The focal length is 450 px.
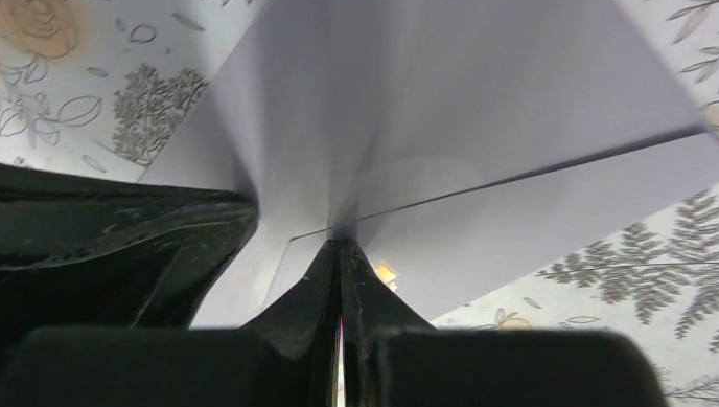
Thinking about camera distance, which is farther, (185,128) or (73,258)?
(185,128)

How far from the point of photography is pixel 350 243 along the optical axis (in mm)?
139

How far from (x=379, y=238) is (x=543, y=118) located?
6.2 centimetres

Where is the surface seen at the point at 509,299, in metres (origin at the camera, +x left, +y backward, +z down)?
(-0.051, -0.156, 0.033)

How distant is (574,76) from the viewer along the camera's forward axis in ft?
0.350

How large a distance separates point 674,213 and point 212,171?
135mm

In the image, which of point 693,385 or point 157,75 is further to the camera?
point 693,385

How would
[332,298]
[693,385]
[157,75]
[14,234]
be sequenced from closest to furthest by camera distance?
[14,234]
[332,298]
[157,75]
[693,385]

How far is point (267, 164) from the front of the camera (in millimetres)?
139

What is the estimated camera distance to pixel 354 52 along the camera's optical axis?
112 millimetres

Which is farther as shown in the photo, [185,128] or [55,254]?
[185,128]

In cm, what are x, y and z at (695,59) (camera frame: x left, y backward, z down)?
(-7.4, -10.0, -3.2)

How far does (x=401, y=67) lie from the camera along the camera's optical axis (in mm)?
112

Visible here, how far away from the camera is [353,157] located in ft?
0.429

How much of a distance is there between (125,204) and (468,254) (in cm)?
10.0

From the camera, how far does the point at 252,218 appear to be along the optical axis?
14.5 cm

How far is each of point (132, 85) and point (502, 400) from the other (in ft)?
0.442

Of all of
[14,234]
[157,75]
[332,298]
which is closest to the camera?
[14,234]

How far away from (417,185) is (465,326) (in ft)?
0.230

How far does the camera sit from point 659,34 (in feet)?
0.322

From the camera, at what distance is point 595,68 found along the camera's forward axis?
105 millimetres

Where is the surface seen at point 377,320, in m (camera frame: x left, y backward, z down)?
(-0.003, -0.082, 0.021)
